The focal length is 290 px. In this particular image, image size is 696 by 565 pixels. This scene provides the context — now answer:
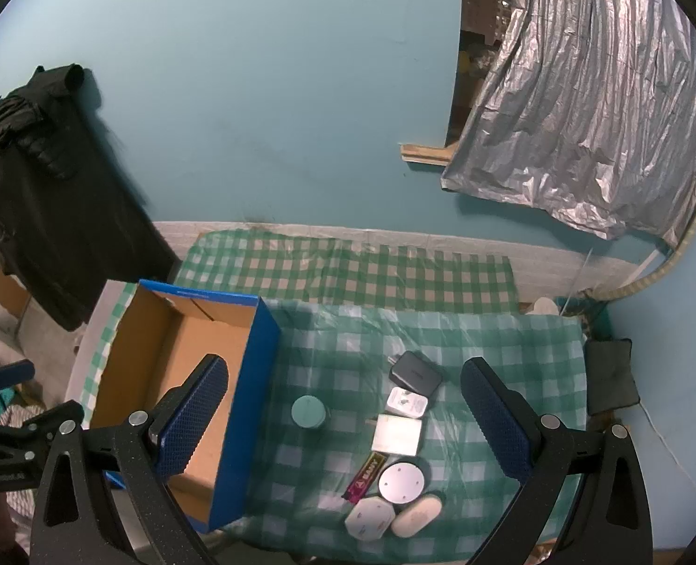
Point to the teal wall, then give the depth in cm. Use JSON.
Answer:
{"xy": [270, 93], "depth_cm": 52.9}

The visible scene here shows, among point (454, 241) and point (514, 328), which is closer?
point (514, 328)

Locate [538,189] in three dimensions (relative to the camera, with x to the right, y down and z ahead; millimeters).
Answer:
(465, -223, 563)

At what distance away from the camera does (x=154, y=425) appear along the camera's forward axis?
63mm

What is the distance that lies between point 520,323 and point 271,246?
0.773 meters

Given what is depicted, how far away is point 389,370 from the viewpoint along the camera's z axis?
0.390 m

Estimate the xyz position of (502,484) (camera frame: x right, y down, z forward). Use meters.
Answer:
(0.215, 0.280, 0.283)

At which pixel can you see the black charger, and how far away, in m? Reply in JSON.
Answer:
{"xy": [415, 374], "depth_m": 0.350}

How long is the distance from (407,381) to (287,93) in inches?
23.93

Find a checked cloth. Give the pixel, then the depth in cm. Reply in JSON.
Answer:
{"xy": [355, 266], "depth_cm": 86.5}

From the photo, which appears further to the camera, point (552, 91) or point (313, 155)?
point (313, 155)

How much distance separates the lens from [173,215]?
0.950 metres

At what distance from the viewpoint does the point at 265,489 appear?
302 millimetres

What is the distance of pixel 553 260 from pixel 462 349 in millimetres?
739

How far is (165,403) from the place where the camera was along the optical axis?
74mm

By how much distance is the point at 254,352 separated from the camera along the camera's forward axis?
32.7 centimetres

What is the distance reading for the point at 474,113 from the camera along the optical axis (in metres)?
0.445

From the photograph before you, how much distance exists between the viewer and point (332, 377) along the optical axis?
38.9 cm

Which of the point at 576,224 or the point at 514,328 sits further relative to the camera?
the point at 576,224

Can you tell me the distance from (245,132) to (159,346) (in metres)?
0.542
